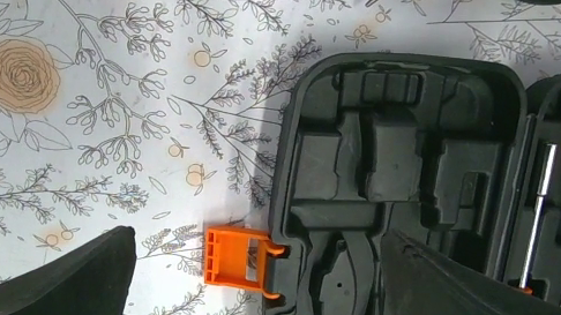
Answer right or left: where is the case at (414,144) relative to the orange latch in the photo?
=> right
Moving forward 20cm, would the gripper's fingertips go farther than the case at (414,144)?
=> yep
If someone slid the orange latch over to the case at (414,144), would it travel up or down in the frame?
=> up
